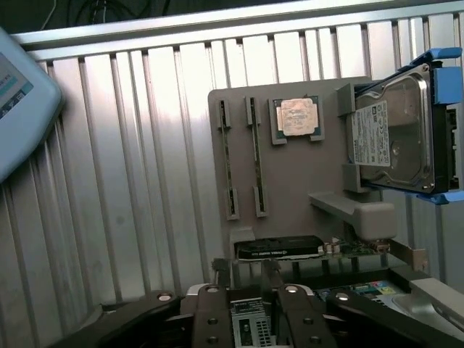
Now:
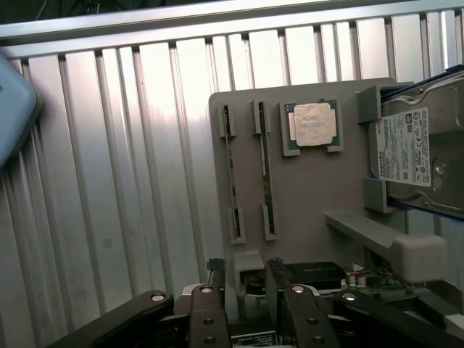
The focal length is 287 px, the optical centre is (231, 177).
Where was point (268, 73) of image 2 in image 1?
[259, 72]
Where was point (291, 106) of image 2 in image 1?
[279, 101]
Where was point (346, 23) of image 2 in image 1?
[328, 29]
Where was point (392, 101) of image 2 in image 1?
[363, 96]
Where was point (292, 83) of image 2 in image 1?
[280, 80]
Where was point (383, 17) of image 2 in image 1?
[359, 24]
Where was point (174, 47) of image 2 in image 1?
[178, 50]
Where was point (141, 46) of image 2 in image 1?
[149, 50]
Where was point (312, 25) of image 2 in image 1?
[297, 31]
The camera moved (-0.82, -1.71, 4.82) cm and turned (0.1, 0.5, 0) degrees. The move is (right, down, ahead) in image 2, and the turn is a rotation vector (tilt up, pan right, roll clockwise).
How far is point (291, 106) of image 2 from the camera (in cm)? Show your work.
Match in image 1: (279, 101)
Lens distortion: small
Corrected for the turn = (279, 101) rotated by (-0.1, -0.5, 0) degrees = (276, 102)
Shift in x = 276 - 291 = -15 px
Pixels from centre = 276 - 231 = 45 px
Depth = (focal length * move right - pixels from centre * move ahead) / shift = (287 * (-0.82) - 45 * 4.82) / (-15) = (-235.34 - 216.9) / (-15) = -452.24 / (-15) = 30.1 cm
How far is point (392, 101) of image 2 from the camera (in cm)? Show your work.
Match in image 1: (363, 96)
Lens distortion: small
Corrected for the turn = (363, 96) rotated by (-0.1, -0.5, 0) degrees = (360, 97)
Shift in x = 360 - 392 = -32 px
Pixels from centre = 360 - 231 = 129 px
Depth = (focal length * move right - pixels from centre * move ahead) / shift = (287 * (-0.82) - 129 * 4.82) / (-32) = (-235.34 - 621.78) / (-32) = -857.12 / (-32) = 26.8 cm
